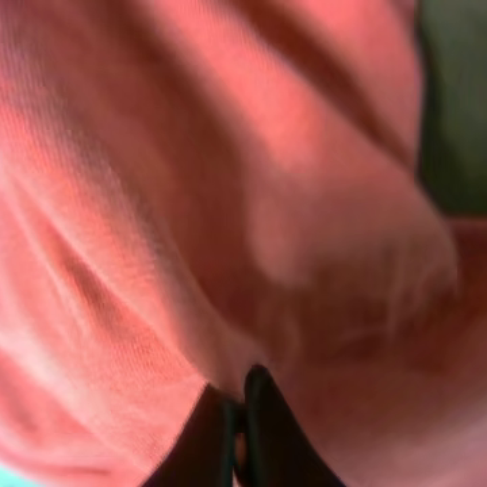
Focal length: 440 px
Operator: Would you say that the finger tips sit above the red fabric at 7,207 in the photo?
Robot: no
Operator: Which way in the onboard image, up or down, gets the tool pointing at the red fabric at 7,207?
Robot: up
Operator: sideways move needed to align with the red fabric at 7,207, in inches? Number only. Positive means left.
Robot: 2.8
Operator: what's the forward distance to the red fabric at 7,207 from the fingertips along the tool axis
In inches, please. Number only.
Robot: 2.1
